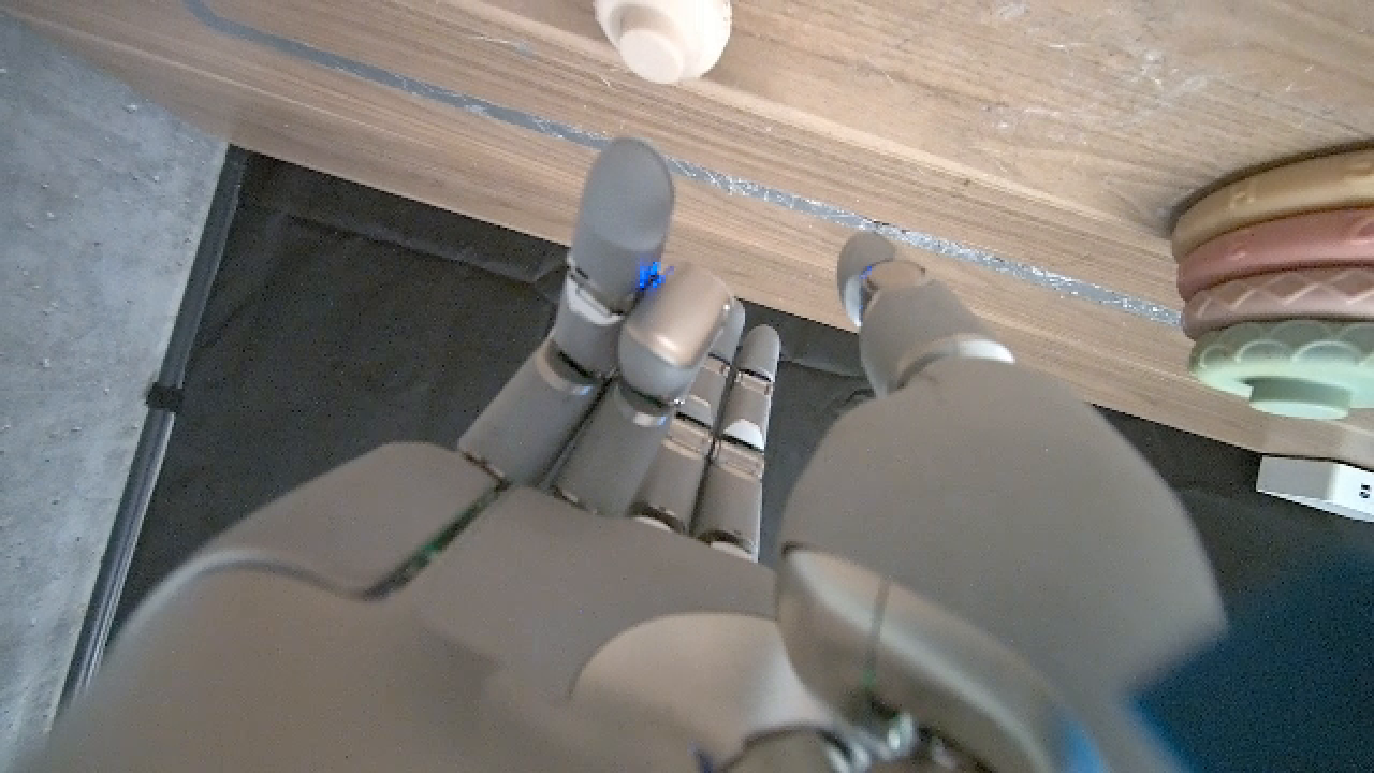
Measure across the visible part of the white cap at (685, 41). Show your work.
Real size ~ 4.1 cm
Edge pixels: (612, 41), (726, 41)
Apparent size = 726 - 612 = 114 px
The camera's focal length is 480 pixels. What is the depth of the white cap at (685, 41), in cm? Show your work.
Distance from the camera = focal length * real size / apparent size = 480 * 4.1 / 114 = 17.3 cm
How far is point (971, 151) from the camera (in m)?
0.215
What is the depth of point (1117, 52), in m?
0.154
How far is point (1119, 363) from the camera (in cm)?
43.3
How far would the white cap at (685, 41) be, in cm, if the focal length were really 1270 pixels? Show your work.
Distance from the camera = focal length * real size / apparent size = 1270 * 4.1 / 114 = 45.7 cm
